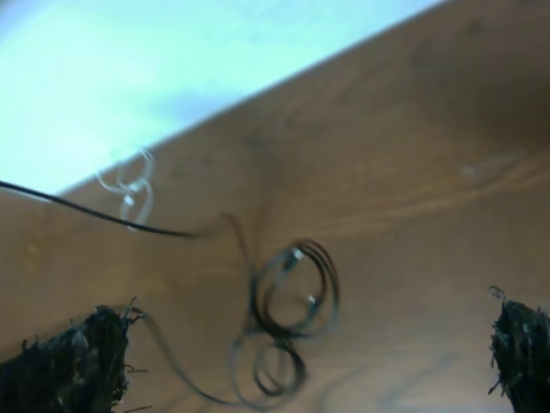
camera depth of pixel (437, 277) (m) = 0.467
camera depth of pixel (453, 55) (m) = 0.550
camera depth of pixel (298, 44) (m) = 0.658
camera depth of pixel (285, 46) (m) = 0.659
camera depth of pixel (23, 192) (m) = 1.018
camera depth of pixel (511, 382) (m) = 0.080
